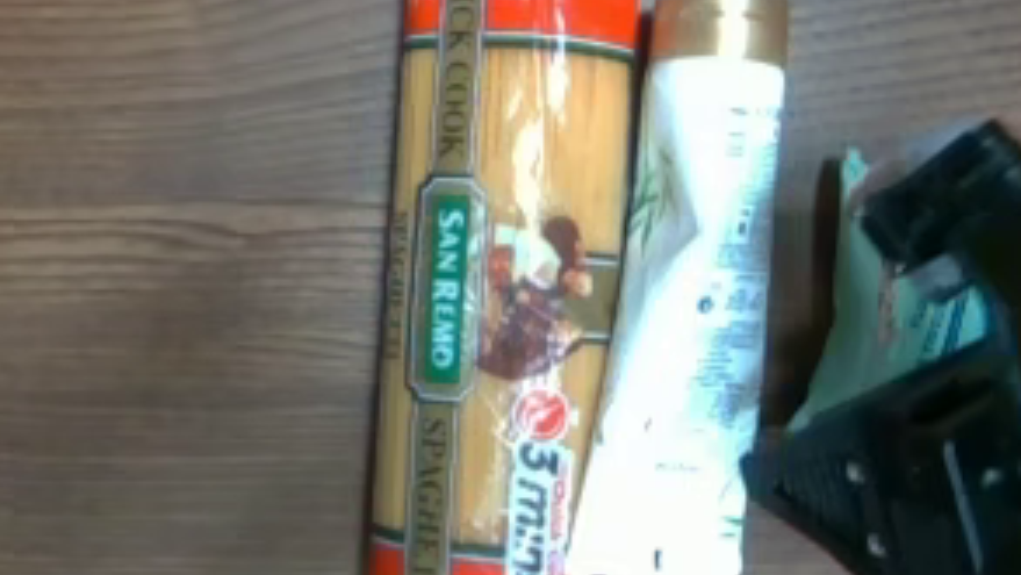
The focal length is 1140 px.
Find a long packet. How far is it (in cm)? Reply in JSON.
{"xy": [507, 221], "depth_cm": 40.2}
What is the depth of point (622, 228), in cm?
40.7
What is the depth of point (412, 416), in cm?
40.4
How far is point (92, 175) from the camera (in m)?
0.449
